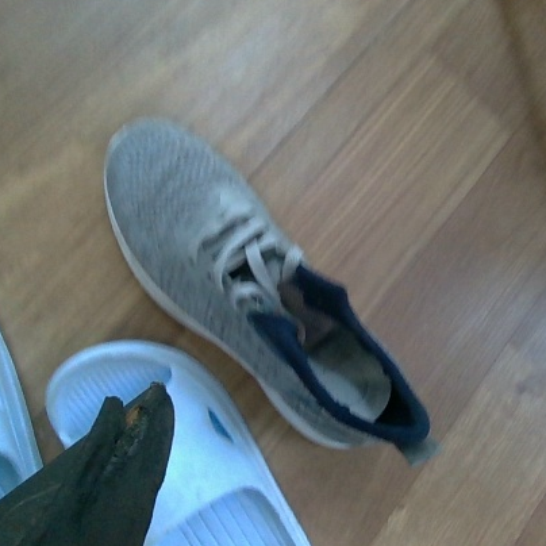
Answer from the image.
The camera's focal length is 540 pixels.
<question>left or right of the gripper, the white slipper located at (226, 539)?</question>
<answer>Left.</answer>
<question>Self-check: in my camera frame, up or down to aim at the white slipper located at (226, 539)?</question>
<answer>Down.</answer>
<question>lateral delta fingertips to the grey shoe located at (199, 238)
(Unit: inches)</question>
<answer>Left 3.7 in.</answer>
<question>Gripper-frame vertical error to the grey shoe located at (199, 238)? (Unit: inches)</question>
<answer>Down 2.7 in.</answer>
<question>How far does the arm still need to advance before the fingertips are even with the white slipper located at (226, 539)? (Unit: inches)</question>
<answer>4.9 in.</answer>
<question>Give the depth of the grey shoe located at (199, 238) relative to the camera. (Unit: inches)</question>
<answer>13.1 in.</answer>
